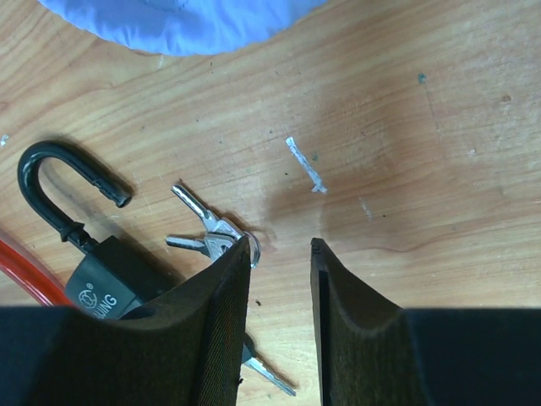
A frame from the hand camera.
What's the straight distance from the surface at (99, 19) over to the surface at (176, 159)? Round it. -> approx 6 cm
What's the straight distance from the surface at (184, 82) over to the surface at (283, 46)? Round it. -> approx 4 cm
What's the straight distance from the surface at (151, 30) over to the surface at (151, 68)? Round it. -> approx 3 cm
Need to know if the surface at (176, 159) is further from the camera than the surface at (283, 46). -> Yep.
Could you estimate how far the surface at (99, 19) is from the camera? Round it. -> Close to 11 cm.
